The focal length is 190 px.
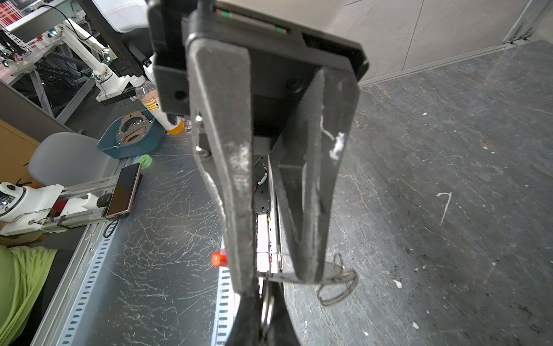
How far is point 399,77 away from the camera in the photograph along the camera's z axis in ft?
1.820

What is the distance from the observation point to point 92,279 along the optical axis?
0.484m

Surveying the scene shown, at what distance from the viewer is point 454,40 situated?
0.564 metres

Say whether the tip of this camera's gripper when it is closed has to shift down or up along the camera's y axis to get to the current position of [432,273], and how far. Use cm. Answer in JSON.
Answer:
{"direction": "down", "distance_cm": 10.2}

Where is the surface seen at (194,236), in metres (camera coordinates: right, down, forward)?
(-0.167, 0.142, 0.466)

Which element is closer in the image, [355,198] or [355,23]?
[355,198]

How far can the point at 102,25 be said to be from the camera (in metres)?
0.287

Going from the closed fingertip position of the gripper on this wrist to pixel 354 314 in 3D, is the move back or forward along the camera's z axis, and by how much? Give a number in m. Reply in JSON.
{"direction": "forward", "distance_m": 0.220}

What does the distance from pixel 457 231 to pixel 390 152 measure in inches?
7.17

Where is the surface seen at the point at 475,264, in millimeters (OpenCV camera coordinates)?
(333, 134, 305)

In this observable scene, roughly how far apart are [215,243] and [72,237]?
1.965ft

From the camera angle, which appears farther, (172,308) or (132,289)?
(132,289)

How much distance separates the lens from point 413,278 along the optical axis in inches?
12.47

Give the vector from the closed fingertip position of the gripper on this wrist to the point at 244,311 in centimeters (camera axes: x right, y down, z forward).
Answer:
(-0.6, -0.4, -2.4)

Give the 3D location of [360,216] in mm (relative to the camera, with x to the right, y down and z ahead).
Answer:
(193, 81, 389)

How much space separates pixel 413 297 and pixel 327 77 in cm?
38.0

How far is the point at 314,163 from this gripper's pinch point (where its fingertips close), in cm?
6.1

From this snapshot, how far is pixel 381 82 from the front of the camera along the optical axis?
0.564m

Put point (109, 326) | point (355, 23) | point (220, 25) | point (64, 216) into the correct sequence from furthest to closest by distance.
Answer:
point (64, 216)
point (355, 23)
point (109, 326)
point (220, 25)

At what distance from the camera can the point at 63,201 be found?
674mm

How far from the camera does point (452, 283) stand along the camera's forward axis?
11.86 inches

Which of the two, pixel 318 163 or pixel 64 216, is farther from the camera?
pixel 64 216

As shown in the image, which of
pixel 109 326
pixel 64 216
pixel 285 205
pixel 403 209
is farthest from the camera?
pixel 64 216

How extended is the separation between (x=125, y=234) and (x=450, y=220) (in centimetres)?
73.7

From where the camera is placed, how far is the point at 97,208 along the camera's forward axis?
576mm

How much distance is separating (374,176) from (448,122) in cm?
21.2

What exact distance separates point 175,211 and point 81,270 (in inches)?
11.05
